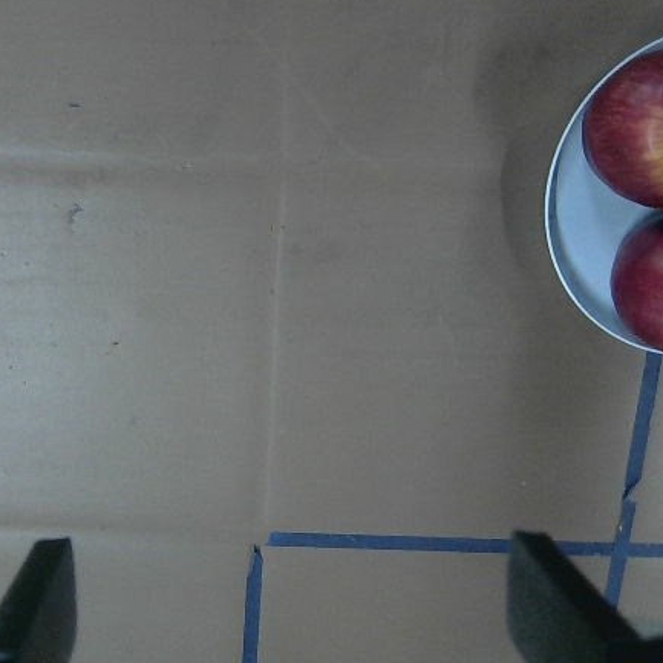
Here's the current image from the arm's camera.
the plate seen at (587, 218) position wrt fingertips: Right by 7.5in, up by 2.9in, forward by 10.2in
